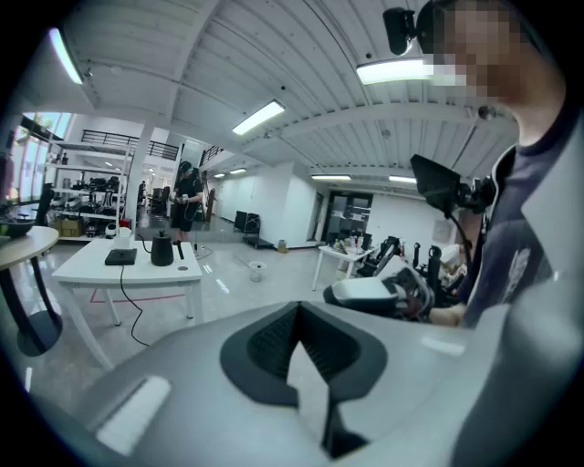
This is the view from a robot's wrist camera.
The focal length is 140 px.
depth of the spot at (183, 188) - 2.01 m.
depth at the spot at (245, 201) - 5.38 m.
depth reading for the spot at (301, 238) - 5.11 m.
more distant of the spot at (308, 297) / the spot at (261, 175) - The spot at (261, 175).
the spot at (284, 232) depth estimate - 4.40 m.
